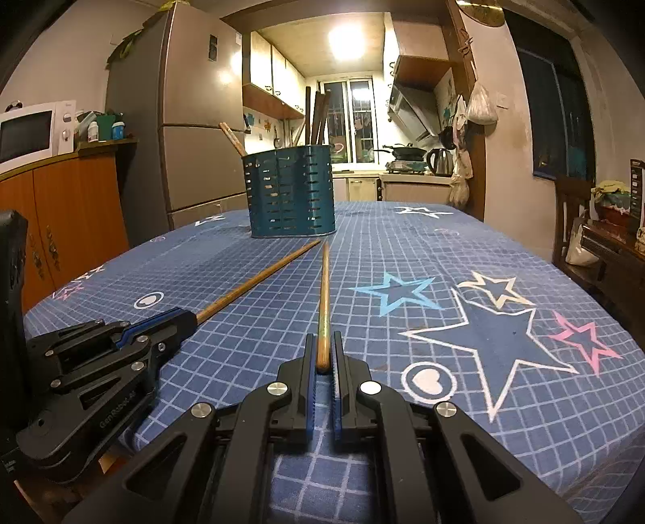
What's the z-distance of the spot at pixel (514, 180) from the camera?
1016 mm
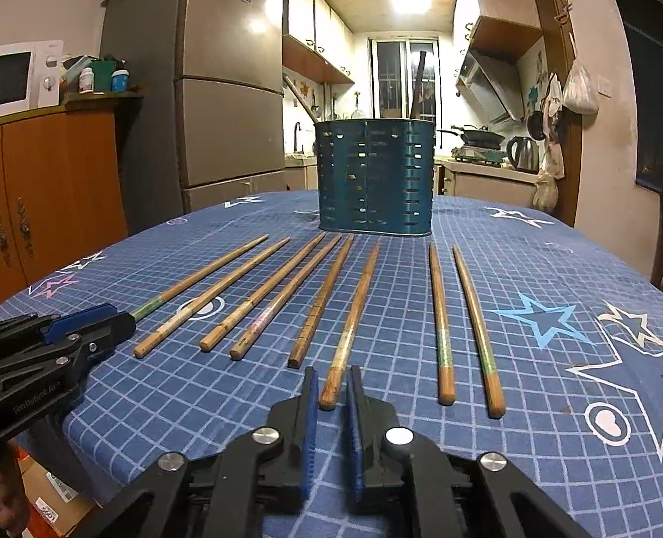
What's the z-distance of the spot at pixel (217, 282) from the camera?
250 mm
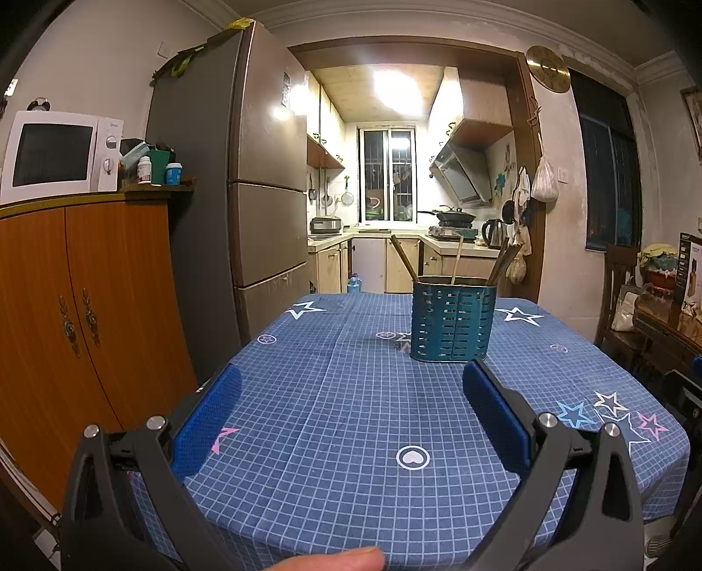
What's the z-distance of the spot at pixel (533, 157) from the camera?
1136 mm
